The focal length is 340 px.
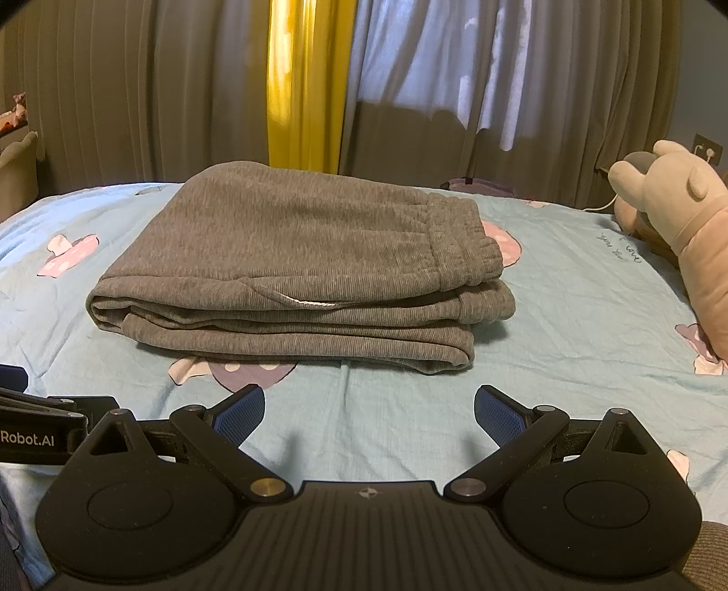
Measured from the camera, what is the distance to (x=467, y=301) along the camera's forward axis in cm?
24.0

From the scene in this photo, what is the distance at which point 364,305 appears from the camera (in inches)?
9.15

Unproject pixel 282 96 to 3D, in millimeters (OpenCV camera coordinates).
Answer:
(-312, -760, 1021)

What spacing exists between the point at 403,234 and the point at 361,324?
0.292 ft

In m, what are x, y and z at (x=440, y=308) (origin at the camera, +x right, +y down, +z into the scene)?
(0.051, 0.000, 0.239)

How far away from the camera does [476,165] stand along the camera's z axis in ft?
3.871

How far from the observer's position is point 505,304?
24.8cm

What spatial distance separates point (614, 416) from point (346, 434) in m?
0.161

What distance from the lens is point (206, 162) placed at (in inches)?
43.00

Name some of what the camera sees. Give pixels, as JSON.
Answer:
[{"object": "beige plush toy", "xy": [683, 218]}]

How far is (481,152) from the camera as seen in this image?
1.151 metres

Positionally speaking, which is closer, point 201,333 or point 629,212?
point 201,333

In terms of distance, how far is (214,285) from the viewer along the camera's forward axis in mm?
222

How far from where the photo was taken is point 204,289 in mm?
220

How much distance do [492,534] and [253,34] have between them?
1.342m

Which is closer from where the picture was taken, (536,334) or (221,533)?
(221,533)

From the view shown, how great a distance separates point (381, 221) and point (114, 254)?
0.327 meters

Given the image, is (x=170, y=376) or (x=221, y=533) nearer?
(x=221, y=533)
